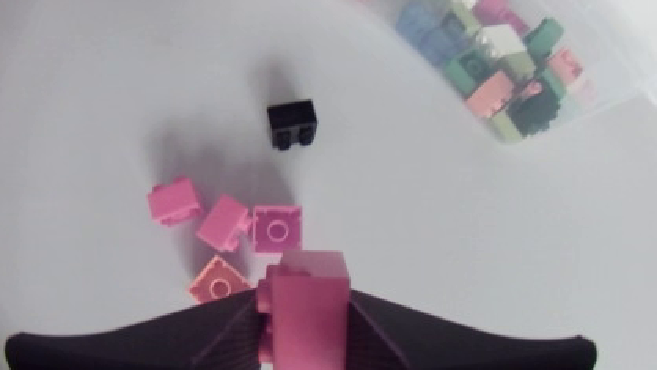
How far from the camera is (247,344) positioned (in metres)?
0.076

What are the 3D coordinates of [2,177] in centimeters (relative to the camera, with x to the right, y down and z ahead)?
(-29.3, -1.2, 22.3)

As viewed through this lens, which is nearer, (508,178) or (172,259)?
(172,259)

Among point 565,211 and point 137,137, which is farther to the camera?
point 565,211

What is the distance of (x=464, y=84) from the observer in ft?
0.914

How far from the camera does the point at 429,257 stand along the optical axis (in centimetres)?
25.4

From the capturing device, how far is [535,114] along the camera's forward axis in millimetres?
231

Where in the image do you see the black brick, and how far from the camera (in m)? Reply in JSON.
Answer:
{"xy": [294, 123], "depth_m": 0.234}

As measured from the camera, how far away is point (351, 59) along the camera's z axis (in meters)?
0.291

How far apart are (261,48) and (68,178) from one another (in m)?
0.194

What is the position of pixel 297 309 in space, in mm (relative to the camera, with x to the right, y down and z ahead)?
(-8, 31, 86)

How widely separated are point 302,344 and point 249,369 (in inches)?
0.63

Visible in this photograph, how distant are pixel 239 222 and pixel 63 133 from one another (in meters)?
0.186

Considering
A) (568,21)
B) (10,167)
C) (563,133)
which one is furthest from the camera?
(563,133)

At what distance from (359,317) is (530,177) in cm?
27.6

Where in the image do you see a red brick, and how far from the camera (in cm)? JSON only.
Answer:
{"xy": [307, 321], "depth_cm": 8.6}

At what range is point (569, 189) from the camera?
0.289 m

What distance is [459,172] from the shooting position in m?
0.276

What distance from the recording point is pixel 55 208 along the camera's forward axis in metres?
0.225

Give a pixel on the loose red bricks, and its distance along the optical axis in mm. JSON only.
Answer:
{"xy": [223, 222], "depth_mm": 211}
